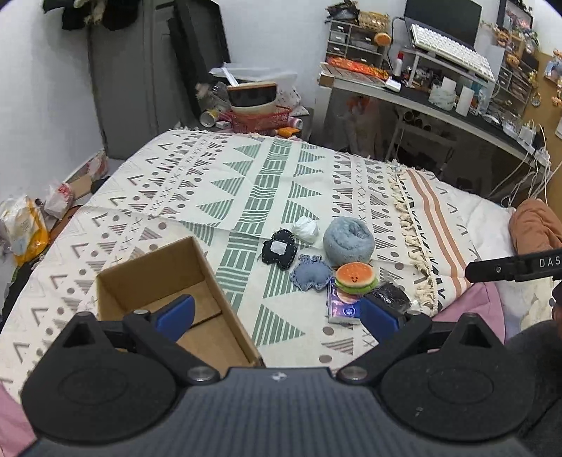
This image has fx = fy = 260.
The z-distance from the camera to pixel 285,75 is 0.786 metres.
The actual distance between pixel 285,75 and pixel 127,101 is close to 1.026 metres.
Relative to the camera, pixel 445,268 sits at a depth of 0.425 metres.
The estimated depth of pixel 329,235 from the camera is 0.411 metres.
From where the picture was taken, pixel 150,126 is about 1.306 metres away.
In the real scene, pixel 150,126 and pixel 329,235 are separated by 1.375 metres, point to point.
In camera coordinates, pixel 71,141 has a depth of 1.118 metres.
